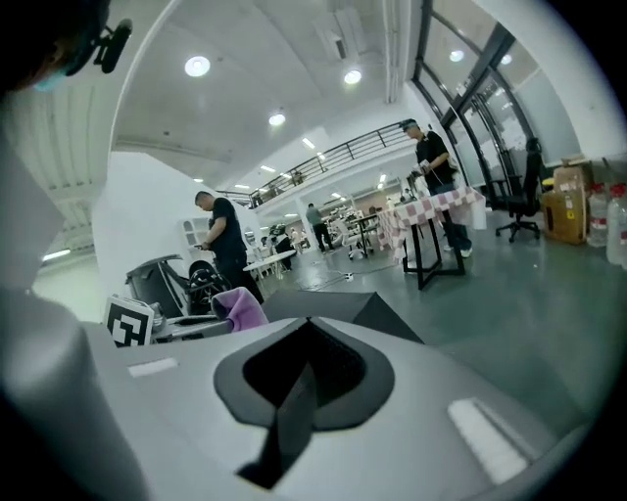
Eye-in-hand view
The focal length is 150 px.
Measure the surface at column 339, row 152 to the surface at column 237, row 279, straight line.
5.88 m

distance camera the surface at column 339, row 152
5.23 m

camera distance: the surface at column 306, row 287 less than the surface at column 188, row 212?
Yes

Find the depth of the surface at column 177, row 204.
2.52 m

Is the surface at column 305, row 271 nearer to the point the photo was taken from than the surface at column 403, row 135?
Yes

